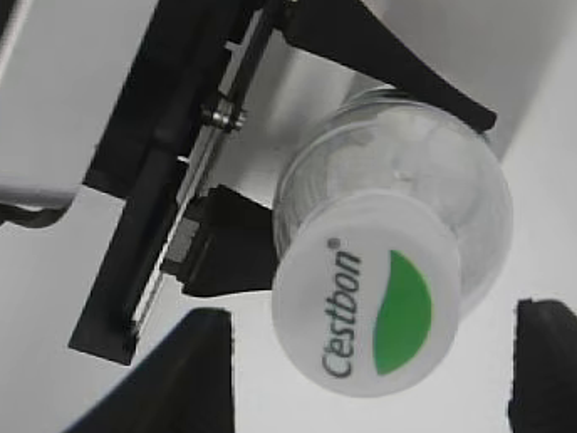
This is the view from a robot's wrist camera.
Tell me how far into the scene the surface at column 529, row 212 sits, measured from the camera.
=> Relative to the camera, the surface at column 529, row 212 sits at a depth of 29.4 cm.
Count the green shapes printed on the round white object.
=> There is one green shape.
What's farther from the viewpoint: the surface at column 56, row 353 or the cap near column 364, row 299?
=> Of the surface at column 56, row 353 and the cap near column 364, row 299, the one sitting further away is the surface at column 56, row 353.
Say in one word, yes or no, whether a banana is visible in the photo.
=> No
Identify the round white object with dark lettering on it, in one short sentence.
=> It is a bottle cap.
